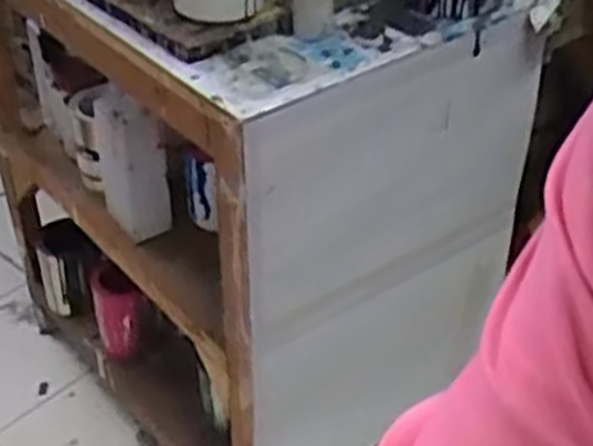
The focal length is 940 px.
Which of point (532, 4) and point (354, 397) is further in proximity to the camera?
point (354, 397)

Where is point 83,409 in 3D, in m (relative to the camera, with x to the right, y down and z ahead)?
(-0.390, 0.342, 1.704)

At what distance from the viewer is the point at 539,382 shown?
25.9cm

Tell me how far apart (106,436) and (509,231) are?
794 millimetres

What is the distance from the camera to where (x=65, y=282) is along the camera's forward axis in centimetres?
165.0

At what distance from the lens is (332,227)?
108.1cm

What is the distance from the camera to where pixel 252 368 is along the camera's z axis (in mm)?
1134

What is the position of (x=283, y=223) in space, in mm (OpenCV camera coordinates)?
(-14, 1, 1015)

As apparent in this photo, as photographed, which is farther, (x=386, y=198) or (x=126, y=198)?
(x=126, y=198)

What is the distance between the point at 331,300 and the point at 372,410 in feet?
0.878

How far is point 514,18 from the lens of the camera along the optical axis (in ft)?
3.699

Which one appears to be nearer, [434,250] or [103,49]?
[103,49]

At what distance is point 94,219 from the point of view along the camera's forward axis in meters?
1.435

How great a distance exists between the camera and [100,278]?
153.0 cm

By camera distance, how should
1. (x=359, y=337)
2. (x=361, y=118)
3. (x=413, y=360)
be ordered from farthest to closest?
1. (x=413, y=360)
2. (x=359, y=337)
3. (x=361, y=118)

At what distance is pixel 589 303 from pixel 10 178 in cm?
149.6

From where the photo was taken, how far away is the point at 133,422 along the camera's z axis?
165.2cm

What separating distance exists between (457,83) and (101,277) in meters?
0.703

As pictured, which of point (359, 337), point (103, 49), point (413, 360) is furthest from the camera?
point (413, 360)

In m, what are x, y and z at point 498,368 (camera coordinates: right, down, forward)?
(0.059, 0.043, 0.277)

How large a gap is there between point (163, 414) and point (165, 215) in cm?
46.4

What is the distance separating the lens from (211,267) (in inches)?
54.05

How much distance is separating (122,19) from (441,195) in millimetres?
448
